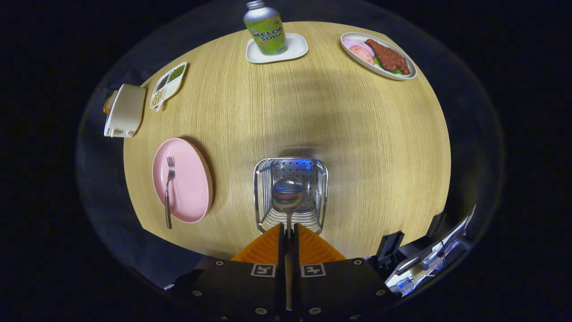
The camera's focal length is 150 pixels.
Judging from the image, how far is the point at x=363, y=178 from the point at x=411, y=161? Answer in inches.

Straight line: 5.1 in.

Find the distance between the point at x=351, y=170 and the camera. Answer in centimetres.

Estimated at 24.9 cm.

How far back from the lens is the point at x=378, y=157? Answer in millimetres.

Looks like 240 mm.

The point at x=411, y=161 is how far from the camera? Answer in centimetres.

Approximately 23.3 cm.

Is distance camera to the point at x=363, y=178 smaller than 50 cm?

yes

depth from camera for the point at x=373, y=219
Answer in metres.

Approximately 0.253 m.

